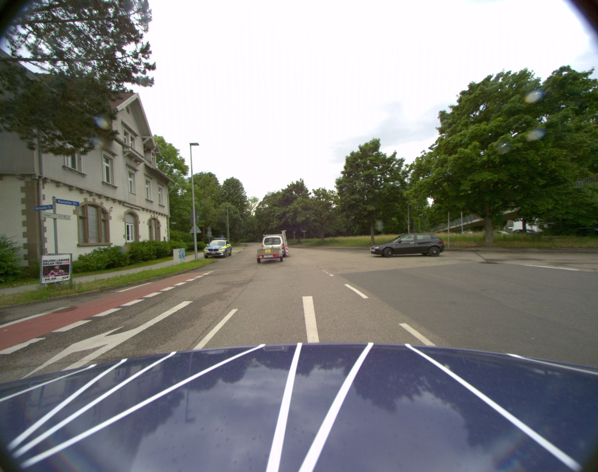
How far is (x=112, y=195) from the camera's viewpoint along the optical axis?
1506cm

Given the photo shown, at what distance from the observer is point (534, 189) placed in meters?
15.7

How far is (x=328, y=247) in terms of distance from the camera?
2977 centimetres

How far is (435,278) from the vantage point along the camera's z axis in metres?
7.22

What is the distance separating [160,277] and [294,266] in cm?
644

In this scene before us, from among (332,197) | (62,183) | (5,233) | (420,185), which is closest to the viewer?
(5,233)

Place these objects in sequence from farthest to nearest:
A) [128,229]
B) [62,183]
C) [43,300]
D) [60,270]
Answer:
[128,229]
[62,183]
[60,270]
[43,300]

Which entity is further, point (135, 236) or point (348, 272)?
point (135, 236)

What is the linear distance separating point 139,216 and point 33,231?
31.8 feet

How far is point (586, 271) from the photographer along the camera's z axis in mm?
7430

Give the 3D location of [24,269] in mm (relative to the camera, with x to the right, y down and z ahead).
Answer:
(-11203, 1278, 8533)

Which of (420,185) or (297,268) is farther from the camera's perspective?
(420,185)

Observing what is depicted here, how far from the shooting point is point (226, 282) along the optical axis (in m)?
8.05

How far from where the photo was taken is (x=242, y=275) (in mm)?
9558

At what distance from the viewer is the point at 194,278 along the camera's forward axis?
950 cm

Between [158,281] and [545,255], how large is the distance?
21.5 m

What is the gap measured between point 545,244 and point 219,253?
25858 mm

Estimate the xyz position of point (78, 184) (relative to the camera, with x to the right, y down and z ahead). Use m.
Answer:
(-12.83, -3.14, 12.13)

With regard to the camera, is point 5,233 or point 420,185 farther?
point 420,185

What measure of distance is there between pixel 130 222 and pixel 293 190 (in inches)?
1179

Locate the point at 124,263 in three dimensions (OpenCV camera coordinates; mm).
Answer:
(-10772, 1547, 12896)

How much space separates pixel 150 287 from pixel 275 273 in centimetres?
492

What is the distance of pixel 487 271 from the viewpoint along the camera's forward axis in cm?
799
